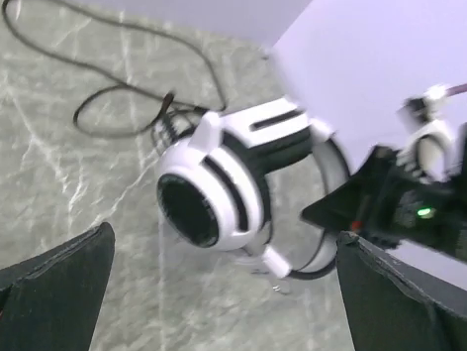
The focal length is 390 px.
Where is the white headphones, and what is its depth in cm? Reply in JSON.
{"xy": [214, 189], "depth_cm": 26.8}
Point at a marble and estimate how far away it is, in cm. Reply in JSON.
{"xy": [198, 347], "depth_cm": 42.6}
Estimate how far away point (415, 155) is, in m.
0.372
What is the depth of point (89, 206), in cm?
43.1
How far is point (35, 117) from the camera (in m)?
0.445
